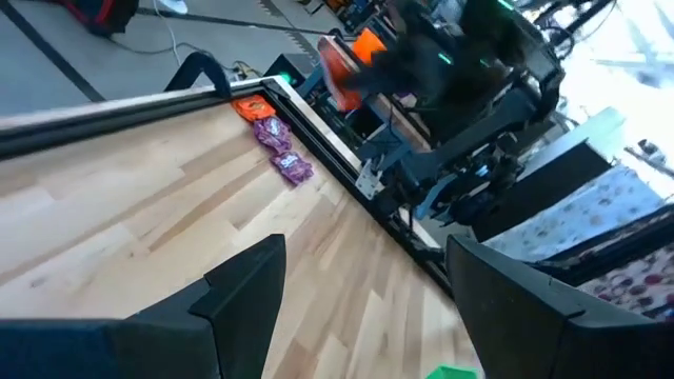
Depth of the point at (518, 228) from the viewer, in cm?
364.6 centimetres
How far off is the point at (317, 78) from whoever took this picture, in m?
1.747 metres
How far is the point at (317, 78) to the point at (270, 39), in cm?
238.1 centimetres
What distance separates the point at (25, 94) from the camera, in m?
1.309 metres
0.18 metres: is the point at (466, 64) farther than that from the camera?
Yes
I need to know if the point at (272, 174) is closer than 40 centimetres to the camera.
No
